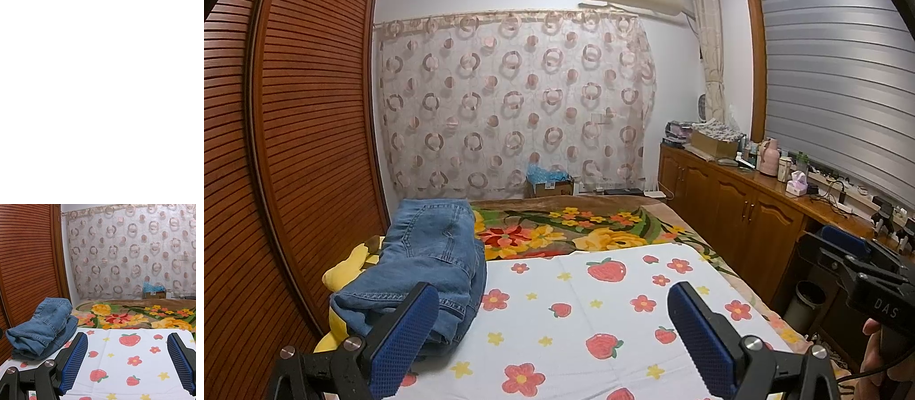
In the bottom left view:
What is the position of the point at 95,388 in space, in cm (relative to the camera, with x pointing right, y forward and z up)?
(-1.7, 31.3, -21.2)

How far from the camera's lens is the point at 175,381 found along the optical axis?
284 mm

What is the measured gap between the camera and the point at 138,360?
38.0cm

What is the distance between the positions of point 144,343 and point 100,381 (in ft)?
0.652

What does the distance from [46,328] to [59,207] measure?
90.74 inches

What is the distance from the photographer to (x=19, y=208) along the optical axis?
84.4 centimetres

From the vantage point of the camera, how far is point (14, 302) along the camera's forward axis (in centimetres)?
94.3

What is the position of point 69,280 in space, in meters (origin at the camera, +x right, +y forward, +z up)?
(-0.502, 2.515, 0.372)

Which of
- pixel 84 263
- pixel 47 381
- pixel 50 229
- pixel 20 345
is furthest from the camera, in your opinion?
pixel 84 263

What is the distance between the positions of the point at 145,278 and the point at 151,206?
1.137m

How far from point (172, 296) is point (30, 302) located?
191.8 centimetres

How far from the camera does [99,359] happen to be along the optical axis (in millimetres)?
409

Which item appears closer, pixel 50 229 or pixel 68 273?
pixel 50 229

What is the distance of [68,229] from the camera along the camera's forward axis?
220.6cm

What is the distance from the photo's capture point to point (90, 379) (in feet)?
1.123

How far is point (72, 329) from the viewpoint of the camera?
22.12 inches

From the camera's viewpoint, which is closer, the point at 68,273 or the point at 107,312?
the point at 107,312

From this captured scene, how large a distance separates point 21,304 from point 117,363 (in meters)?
0.909

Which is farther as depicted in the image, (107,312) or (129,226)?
(129,226)

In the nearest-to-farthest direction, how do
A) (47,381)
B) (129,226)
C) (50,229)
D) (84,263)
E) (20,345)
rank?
(47,381) < (20,345) < (50,229) < (129,226) < (84,263)

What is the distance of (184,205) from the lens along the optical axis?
1.488m

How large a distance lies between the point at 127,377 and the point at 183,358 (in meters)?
0.295

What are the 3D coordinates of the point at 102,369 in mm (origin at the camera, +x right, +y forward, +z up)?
(5, 371, -187)
